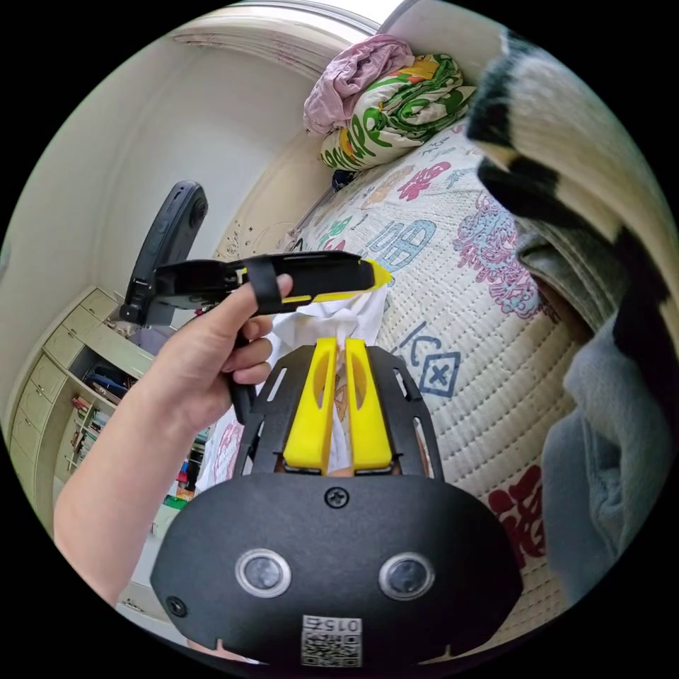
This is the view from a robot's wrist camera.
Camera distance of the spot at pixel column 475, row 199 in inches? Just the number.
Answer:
7.7
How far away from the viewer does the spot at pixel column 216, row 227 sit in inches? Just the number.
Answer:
74.0
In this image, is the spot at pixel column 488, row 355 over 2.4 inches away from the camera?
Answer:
Yes.
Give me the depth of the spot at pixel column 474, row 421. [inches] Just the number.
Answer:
4.5
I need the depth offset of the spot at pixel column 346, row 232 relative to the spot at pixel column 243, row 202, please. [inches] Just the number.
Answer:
-47.1
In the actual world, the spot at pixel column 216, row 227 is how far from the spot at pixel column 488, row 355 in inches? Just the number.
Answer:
109.4
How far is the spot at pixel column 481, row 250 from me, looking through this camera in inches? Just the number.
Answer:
6.5
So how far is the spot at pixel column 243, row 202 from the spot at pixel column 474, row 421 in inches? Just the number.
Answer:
103.3
